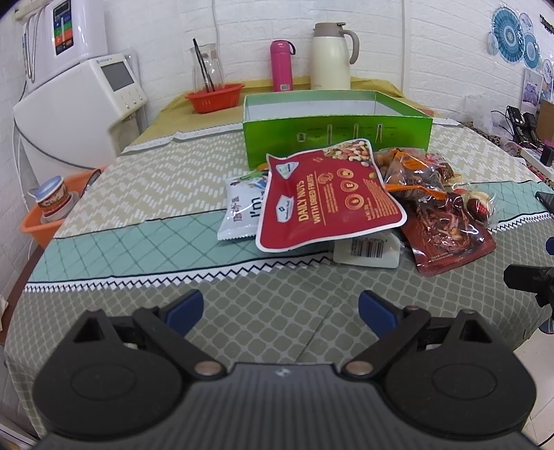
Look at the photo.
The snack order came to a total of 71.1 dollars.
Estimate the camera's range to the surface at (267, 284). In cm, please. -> 19.3 centimeters
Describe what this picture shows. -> A black gripper reaches over a table with a patterned cloth, where several packets lie in front of a green box, with jugs and other household items behind.
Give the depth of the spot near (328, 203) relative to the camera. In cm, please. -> 20.2 centimeters
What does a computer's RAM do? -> It temporarily holds the data and programs the computer is using.
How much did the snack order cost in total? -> 71.1 dollars
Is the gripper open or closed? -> The gripper is open, with its two black jaws apart.
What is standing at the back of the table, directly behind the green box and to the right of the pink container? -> A cream jug with a handle
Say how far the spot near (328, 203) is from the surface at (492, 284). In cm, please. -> 16.6 centimeters
